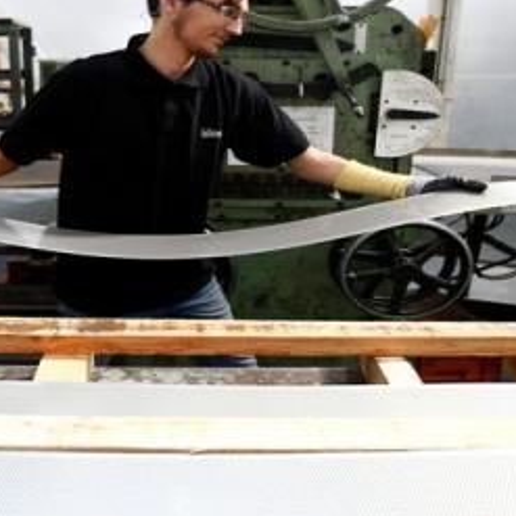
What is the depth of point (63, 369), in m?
0.853
